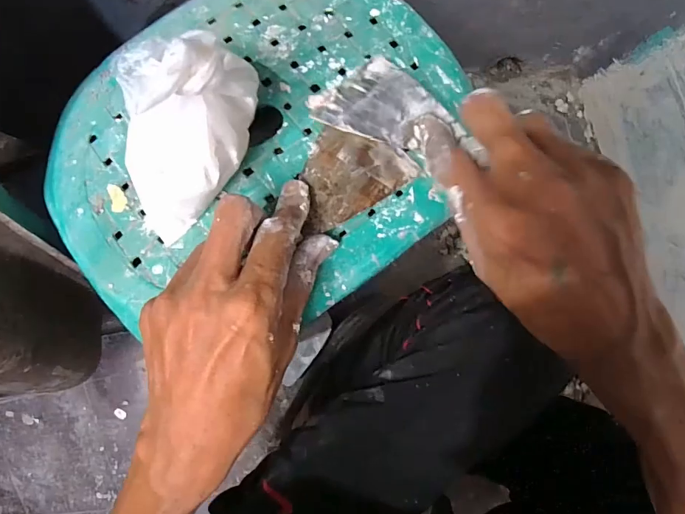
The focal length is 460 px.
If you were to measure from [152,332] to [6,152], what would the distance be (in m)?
0.770

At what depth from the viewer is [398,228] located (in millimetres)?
297

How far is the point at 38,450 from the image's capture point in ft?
2.190

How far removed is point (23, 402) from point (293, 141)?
0.761 metres

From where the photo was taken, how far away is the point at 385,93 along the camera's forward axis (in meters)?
0.289

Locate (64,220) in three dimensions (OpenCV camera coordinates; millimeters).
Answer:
(-189, -33, 271)

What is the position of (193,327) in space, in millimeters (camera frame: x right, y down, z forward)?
(-73, 33, 213)

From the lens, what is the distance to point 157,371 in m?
0.224

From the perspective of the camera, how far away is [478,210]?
0.197 meters

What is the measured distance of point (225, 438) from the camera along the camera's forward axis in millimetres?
221

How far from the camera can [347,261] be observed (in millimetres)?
293

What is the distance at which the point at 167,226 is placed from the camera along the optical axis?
277 millimetres

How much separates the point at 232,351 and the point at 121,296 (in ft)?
0.370

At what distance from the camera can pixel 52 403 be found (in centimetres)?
68.8

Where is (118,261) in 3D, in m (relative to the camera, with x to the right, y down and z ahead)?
(-0.148, -0.002, 0.277)
